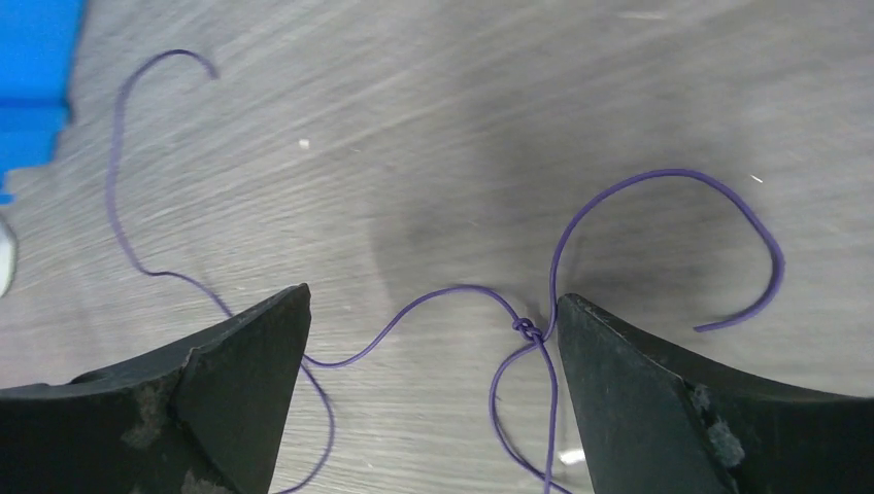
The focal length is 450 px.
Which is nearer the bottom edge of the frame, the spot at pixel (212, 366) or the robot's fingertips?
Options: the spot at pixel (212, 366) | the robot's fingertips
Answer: the spot at pixel (212, 366)
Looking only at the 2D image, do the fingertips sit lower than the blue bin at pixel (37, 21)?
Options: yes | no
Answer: yes
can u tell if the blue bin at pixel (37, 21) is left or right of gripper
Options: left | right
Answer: left
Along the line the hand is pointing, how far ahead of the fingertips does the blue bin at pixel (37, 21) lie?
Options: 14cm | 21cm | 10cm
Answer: 14cm
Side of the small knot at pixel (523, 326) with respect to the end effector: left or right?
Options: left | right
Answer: right
